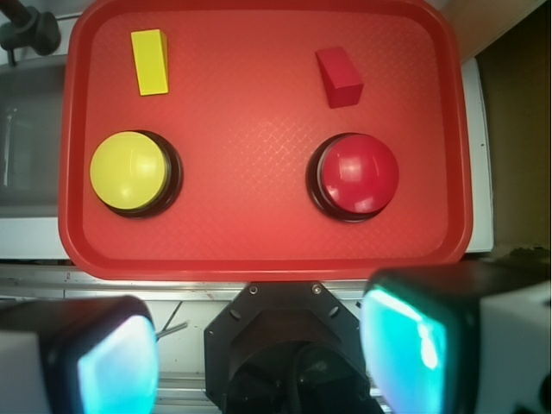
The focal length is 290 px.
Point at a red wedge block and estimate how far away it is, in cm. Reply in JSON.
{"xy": [341, 77], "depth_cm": 29.0}
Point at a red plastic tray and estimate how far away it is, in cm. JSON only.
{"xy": [260, 260], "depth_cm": 29.7}
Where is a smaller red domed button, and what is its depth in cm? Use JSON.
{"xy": [360, 172], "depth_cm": 26.7}
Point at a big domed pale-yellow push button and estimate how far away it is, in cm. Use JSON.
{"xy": [130, 171], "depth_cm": 26.1}
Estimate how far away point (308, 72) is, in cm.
30.8
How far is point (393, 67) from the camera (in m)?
0.311
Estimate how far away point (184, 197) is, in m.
0.297
